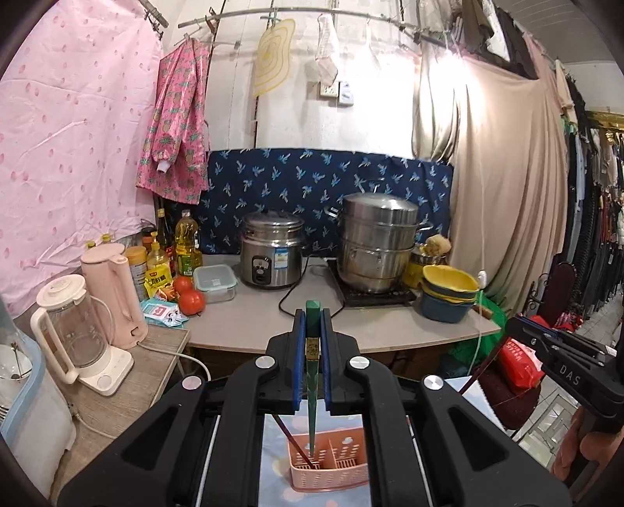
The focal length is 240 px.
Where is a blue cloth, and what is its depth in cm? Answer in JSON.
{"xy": [295, 180], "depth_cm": 102.0}
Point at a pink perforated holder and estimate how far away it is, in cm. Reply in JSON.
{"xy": [332, 453], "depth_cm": 26.9}
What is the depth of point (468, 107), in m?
0.789
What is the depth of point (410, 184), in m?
1.047
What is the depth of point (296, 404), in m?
0.062
